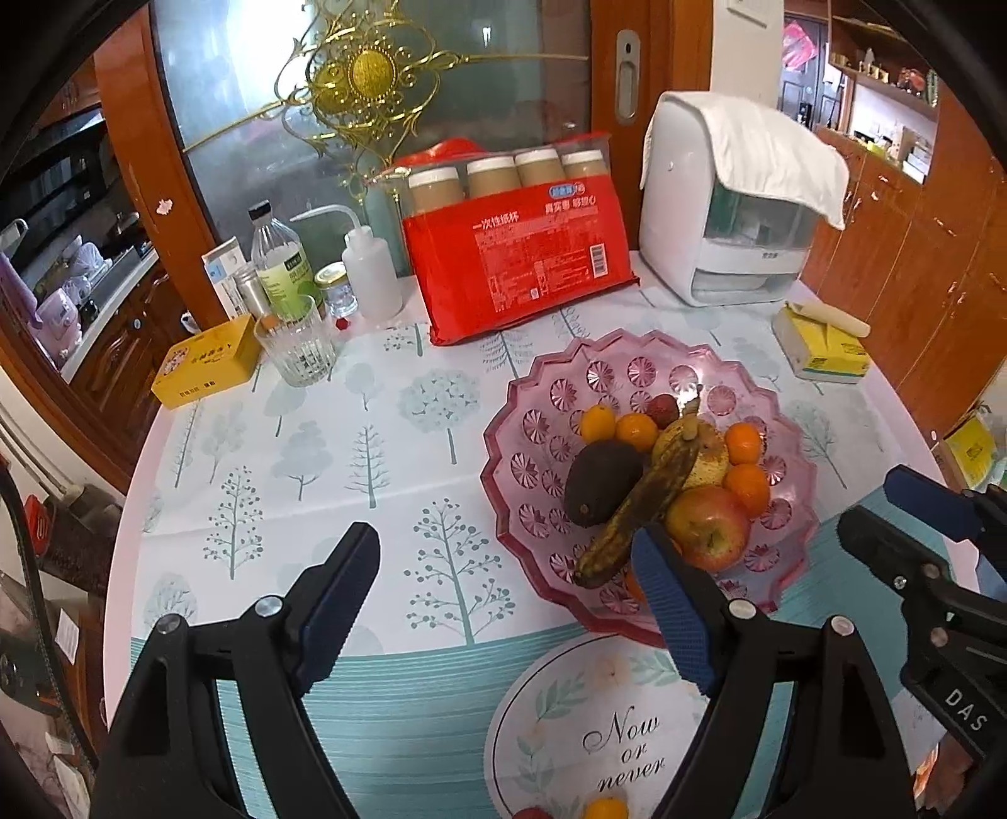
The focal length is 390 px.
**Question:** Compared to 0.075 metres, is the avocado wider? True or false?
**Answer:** false

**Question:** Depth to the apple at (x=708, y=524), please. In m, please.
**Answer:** 0.232 metres

